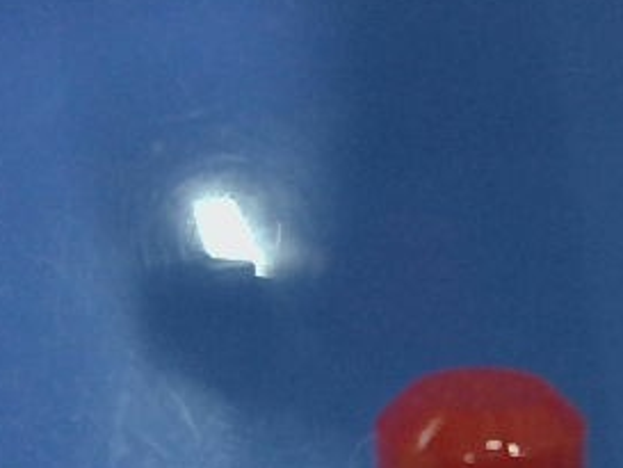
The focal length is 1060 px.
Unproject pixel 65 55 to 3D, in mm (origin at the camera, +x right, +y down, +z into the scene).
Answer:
(-38, -28, 171)

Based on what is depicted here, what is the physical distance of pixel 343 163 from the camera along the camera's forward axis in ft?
0.568

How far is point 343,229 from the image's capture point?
0.566 ft

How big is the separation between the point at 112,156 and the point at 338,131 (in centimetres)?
3.6

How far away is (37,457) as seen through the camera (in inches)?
7.22

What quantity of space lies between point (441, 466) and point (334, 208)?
0.187 feet

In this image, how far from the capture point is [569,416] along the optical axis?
0.131 m

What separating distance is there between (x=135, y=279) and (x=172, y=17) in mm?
43

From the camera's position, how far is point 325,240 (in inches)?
6.73

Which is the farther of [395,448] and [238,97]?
[238,97]

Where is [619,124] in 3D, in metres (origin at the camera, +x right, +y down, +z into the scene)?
(0.050, -0.018, 0.171)

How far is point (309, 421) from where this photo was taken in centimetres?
18.2

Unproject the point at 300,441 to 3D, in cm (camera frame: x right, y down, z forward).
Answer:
(-0.2, 3.6, 18.3)

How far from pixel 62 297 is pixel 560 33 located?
9.2 cm

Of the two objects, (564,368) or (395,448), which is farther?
(564,368)

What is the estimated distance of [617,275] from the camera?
0.569 ft

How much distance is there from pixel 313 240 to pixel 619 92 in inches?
2.17

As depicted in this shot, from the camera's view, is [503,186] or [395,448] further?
[503,186]

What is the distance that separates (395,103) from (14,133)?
0.061 meters

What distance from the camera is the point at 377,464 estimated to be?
0.459 feet

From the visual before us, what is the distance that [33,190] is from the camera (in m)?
0.175
